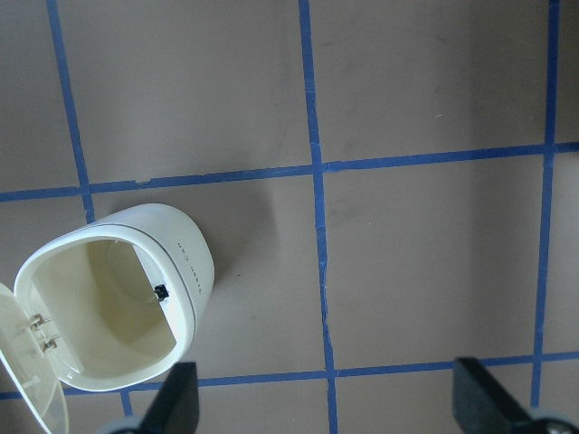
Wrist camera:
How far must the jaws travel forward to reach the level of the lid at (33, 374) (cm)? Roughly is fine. about 13 cm
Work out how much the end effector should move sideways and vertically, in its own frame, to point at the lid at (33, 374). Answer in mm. left 196 mm, then down 65 mm
